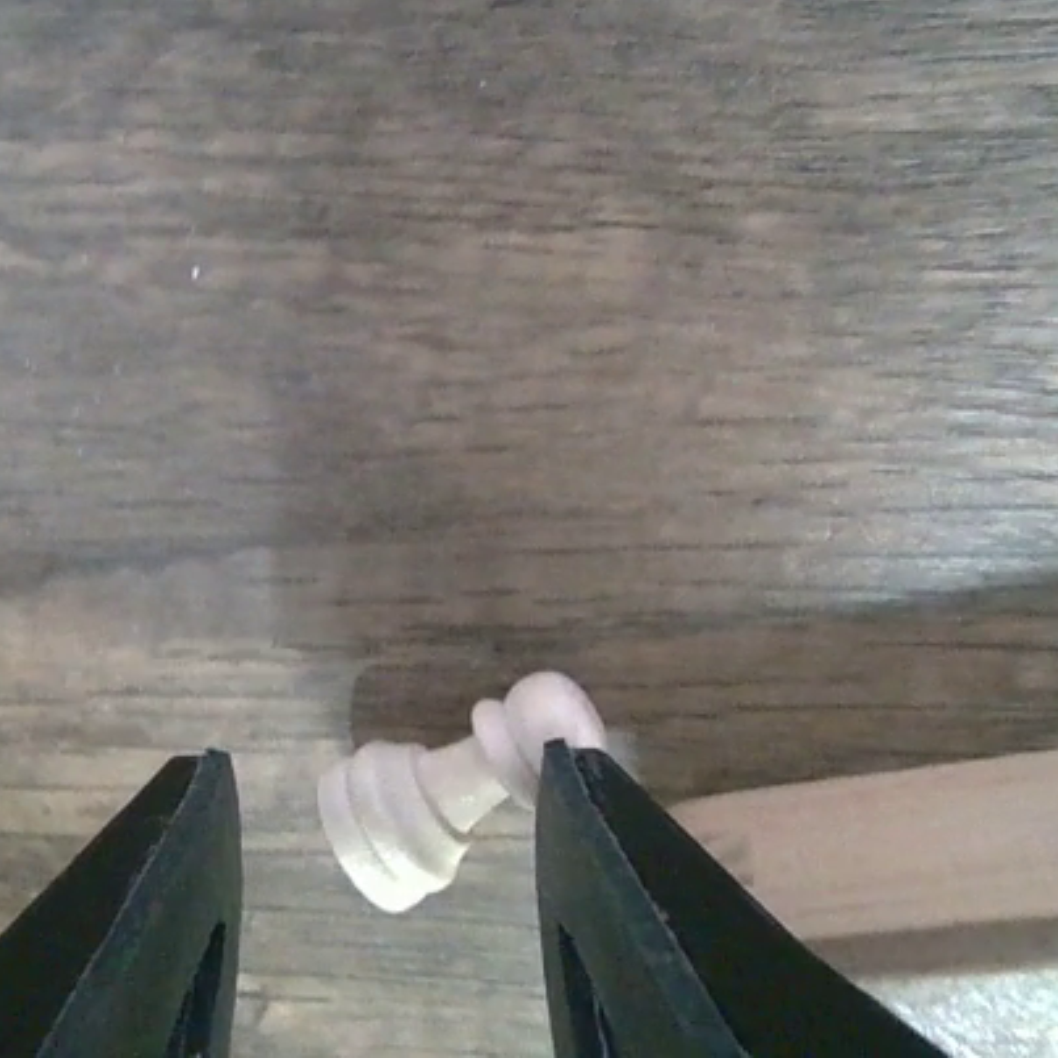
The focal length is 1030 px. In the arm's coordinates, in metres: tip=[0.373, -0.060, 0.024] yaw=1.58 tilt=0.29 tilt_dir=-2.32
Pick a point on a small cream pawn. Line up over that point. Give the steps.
Small cream pawn: at (402, 807)
Where the gripper would land: (416, 746)
Offset right in the image ~ -0.001 m
Offset up in the image ~ -0.006 m
Image right, in the arm's axes = (cos(yaw), sin(yaw)) = (cos(1.58), sin(1.58)) = (-0.009, 1.000)
Image up, in the arm's axes = (-sin(yaw), cos(yaw)) = (-1.000, -0.009)
Move = offset right * image right + offset up * image up = -0.001 * (-0.009, 1.000) + (-0.006) * (-1.000, -0.009) = (0.006, -0.001) m
Target = tip + move = (0.373, -0.060) + (0.006, -0.001) = (0.379, -0.061) m
Distance to move = sqrt(0.006**2 + (-0.001)**2) = 0.006 m
Lined up to begin with (within 0.02 m)? 0.006 < 0.02, so yes
